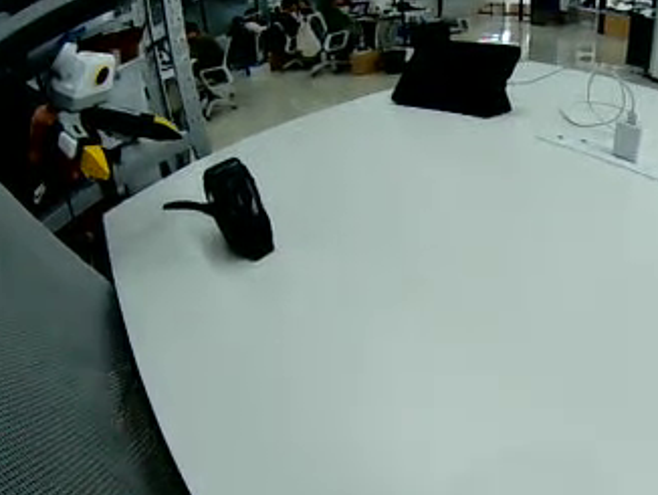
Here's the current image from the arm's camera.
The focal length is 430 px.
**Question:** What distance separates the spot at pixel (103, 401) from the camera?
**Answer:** 30.5 centimeters

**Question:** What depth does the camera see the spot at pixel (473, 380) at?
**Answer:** 25.0 centimeters

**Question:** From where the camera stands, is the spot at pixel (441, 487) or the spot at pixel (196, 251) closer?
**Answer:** the spot at pixel (441, 487)

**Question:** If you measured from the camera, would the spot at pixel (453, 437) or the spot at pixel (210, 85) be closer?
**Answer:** the spot at pixel (453, 437)

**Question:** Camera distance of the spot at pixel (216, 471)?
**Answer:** 23.9 centimeters

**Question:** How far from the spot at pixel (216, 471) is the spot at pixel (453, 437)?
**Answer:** 15.0 centimeters

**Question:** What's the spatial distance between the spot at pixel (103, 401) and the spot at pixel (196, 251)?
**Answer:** 20.7 centimeters

